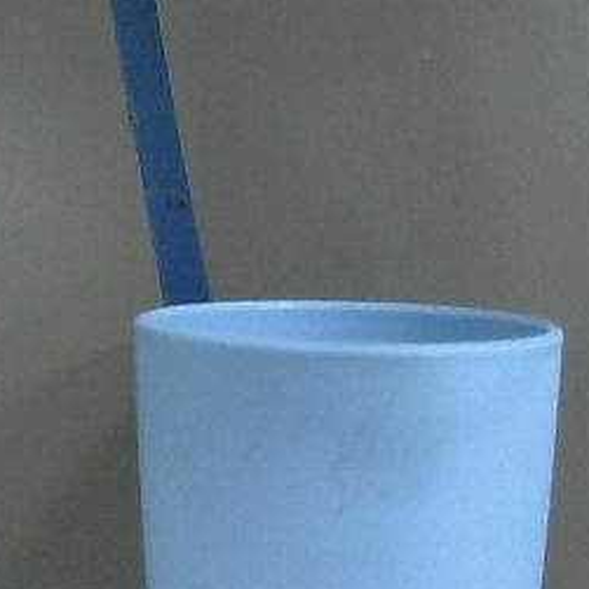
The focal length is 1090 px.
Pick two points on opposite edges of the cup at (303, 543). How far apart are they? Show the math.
Real span ≈ 6.9 cm
Opposite edges: (146, 543), (543, 543)
Span in the image = 543 - 146 = 397 px
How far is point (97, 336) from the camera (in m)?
0.237
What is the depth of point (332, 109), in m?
0.247
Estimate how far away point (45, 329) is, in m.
0.236
